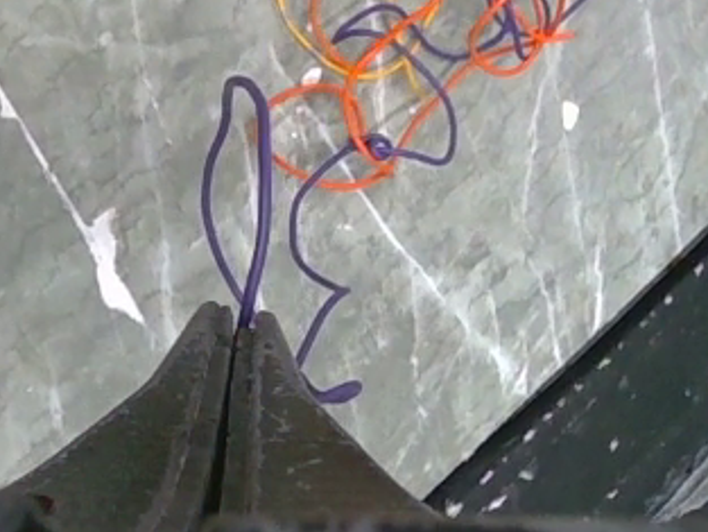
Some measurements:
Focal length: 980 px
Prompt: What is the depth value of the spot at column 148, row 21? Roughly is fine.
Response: The spot at column 148, row 21 sits about 27 cm away.

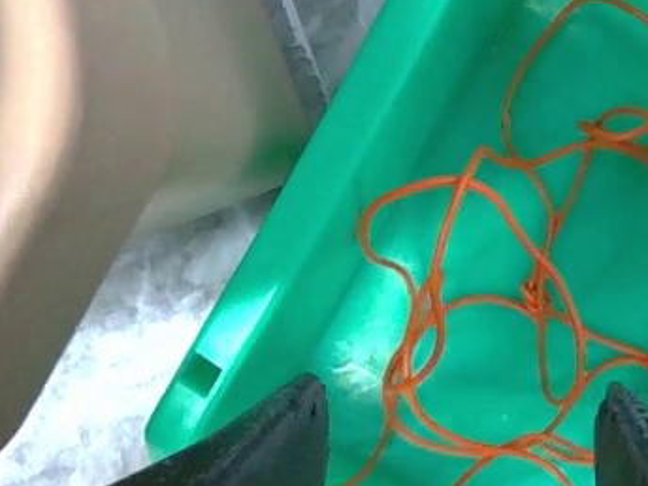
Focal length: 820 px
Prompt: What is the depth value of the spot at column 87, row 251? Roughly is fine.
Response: The spot at column 87, row 251 sits about 7 cm away.

